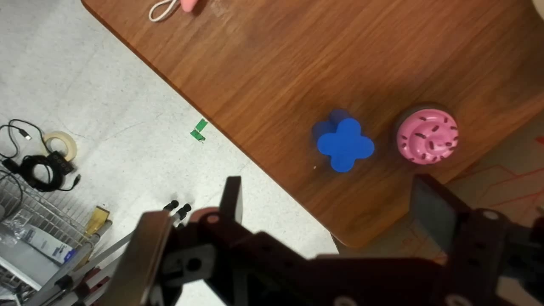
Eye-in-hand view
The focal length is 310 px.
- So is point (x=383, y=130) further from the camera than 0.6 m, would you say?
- no
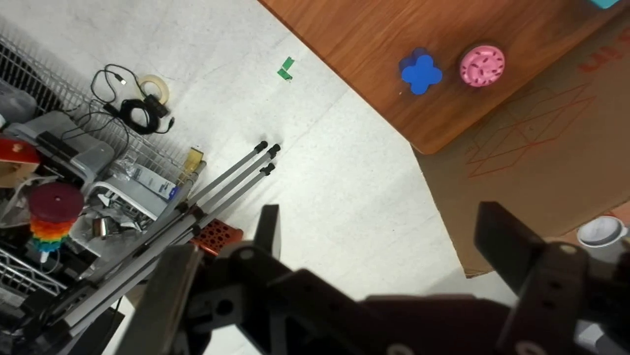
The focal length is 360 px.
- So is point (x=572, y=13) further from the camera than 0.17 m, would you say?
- yes
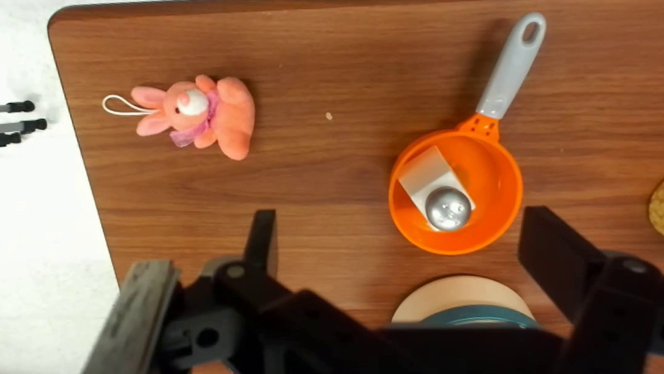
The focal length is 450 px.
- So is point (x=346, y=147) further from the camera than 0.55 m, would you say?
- no
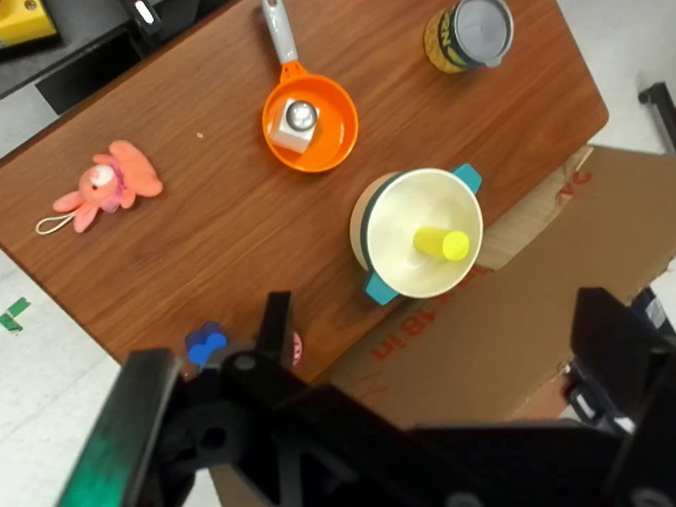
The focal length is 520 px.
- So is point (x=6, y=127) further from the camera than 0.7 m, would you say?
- yes
